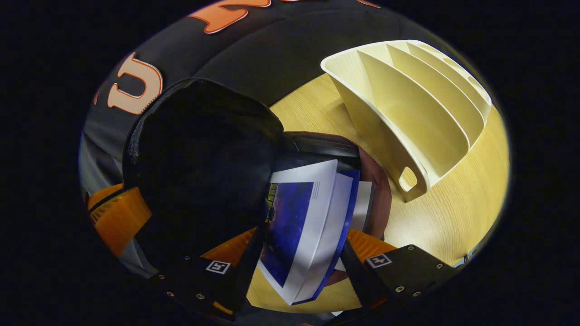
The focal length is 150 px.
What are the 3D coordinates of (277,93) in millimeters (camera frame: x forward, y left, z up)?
(421, 44, 275)

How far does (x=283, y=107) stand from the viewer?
1.415 feet

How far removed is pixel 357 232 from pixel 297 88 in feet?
1.613

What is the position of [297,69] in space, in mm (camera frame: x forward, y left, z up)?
(354, -22, 340)

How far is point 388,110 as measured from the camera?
23.6 centimetres

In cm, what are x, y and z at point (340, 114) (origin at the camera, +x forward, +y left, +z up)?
(30.8, -11.8, 13.9)

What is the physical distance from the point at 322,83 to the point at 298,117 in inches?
6.28

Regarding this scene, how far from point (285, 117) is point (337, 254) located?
39.9 centimetres

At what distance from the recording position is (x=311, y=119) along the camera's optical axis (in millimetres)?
349

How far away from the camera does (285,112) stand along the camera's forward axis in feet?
1.372

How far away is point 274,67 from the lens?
1.064 ft

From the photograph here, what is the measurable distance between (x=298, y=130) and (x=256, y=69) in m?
0.240

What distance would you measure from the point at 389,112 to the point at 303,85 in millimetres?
312

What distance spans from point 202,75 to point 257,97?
0.198 m

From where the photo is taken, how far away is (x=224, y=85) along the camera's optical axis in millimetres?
322

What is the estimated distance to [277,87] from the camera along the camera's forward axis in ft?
1.309

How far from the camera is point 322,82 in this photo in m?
0.381

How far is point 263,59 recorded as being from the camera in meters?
0.290
